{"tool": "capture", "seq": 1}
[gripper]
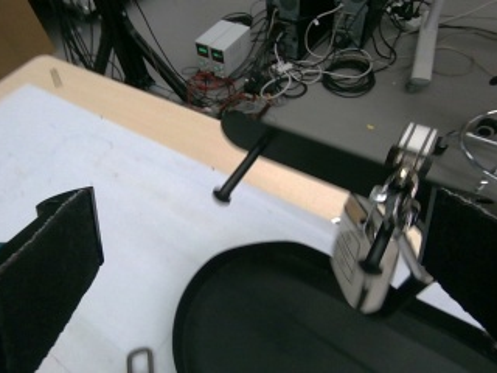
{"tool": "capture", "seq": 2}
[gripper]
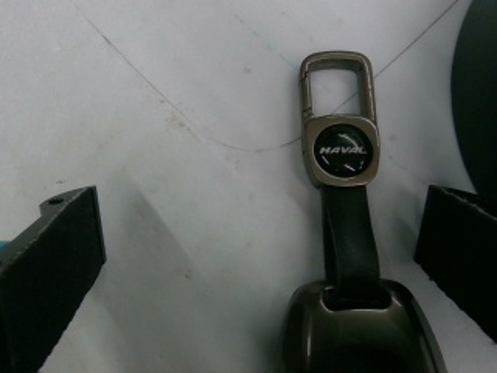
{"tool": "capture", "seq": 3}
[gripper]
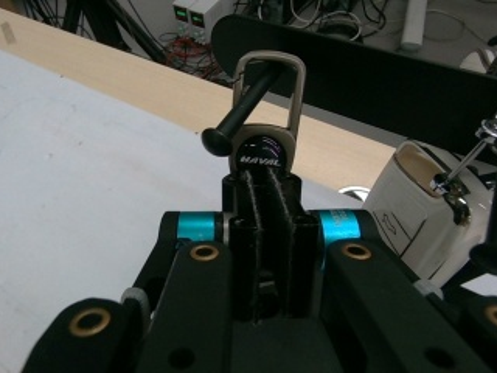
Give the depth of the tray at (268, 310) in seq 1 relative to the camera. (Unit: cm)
About 29.7 cm
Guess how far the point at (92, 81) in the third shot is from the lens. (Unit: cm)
About 40.7 cm
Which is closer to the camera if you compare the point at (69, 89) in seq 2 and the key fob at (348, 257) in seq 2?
The key fob at (348, 257) in seq 2
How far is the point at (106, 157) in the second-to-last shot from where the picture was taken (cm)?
About 10.5 cm
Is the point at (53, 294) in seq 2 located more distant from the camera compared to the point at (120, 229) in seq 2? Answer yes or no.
No
